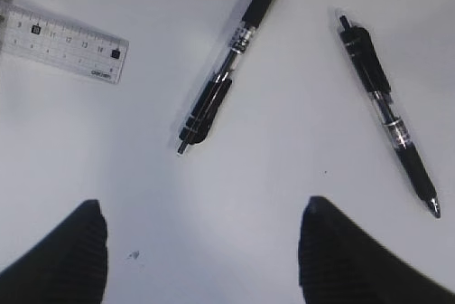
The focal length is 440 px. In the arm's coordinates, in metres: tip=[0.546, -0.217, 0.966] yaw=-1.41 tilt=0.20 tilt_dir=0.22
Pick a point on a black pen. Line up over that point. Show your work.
Black pen: pixel (199, 120)
Going straight down, the gripper lands at: (198, 100)
Gap right in the image ≈ 0.002 m
Gap up in the image ≈ -0.012 m
Image right, in the arm's axes = (cos(yaw), sin(yaw)) = (cos(-1.41), sin(-1.41)) = (0.160, -0.987)
Image up, in the arm's axes = (-sin(yaw), cos(yaw)) = (0.987, 0.160)
Move = gap right × image right + gap up × image up = 0.002 × (0.160, -0.987) + (-0.012) × (0.987, 0.160) = (-0.012, -0.004) m
Goal = tip + move = (0.546, -0.217) + (-0.012, -0.004) = (0.534, -0.221) m
Length of the move = √((-0.012)² + (-0.004)²) = 0.013 m
Lined up before the move (within 0.02 m)? 0.013 < 0.02, so yes
